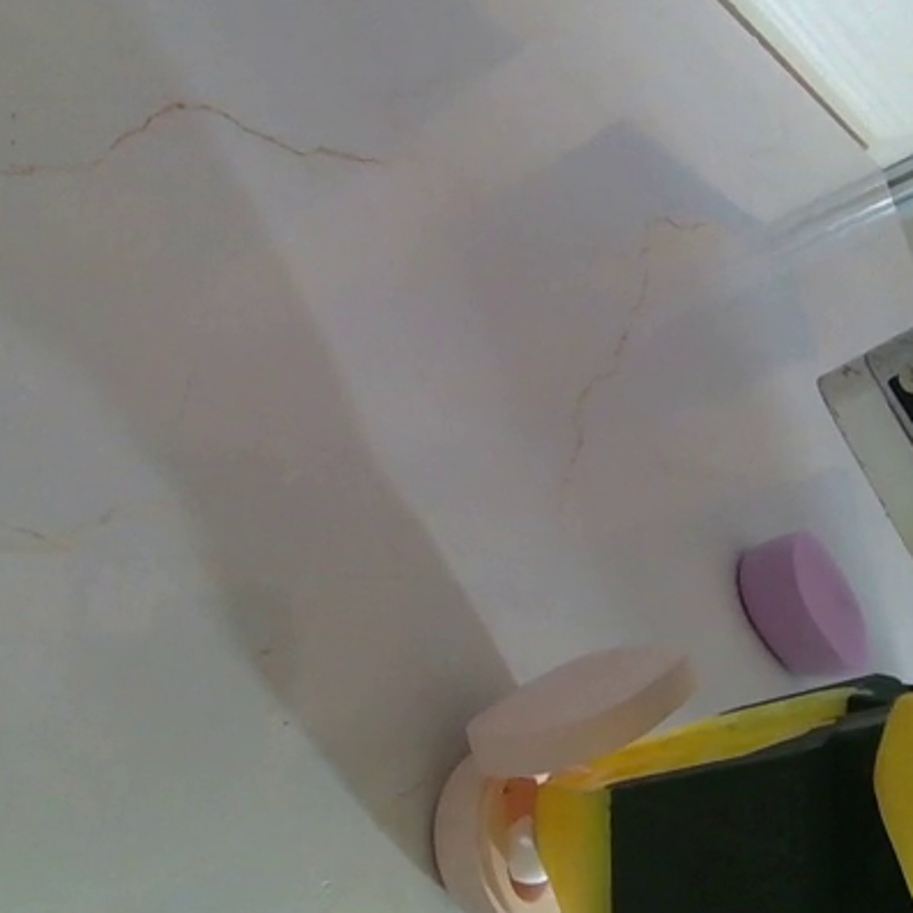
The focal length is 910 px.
TCP to the open pink case at column 476, row 865, side/vertical/depth components? A rough figure will do. Spell it out.
right: twelve millimetres, then down: ninety-three millimetres, then forward: fifty-seven millimetres
